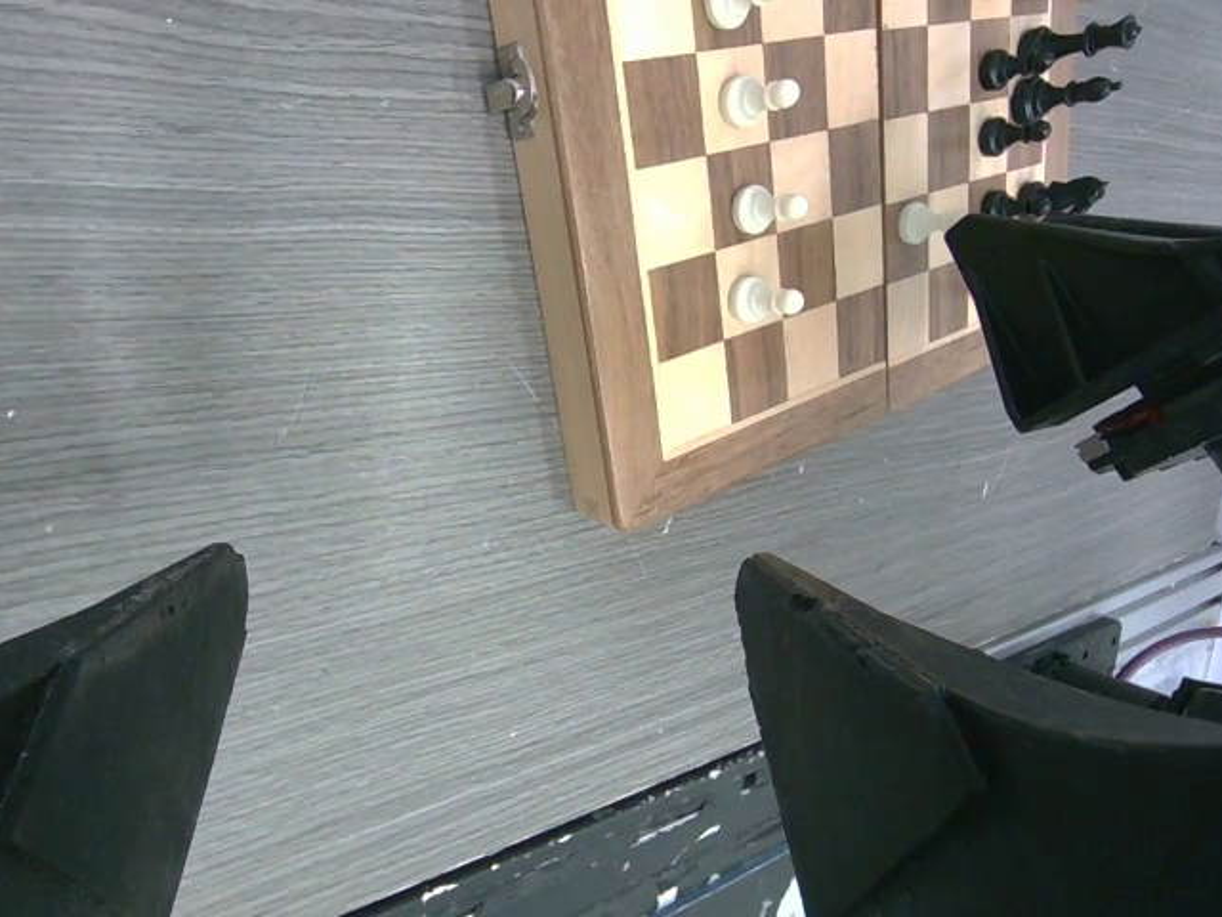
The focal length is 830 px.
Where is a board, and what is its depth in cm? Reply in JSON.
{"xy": [701, 396], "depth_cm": 28.5}
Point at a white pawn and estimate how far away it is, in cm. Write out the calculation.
Pixel: (753, 96)
Opposite edges: (723, 110), (789, 80)
Apparent size = √((789 − 723)² + (110 − 80)²) = 72 px
True size ≈ 2.1 cm
Distance from the camera = focal length × true size / apparent size = 830 × 2.1 / 72 = 24.2 cm
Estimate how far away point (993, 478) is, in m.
0.451
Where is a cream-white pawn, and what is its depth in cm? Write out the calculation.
Pixel: (757, 300)
Opposite edges: (730, 300), (804, 300)
Apparent size = 804 − 730 = 74 px
True size ≈ 2.5 cm
Distance from the camera = focal length × true size / apparent size = 830 × 2.5 / 74 = 28.0 cm
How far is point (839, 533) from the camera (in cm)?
38.5
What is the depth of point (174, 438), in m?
0.220
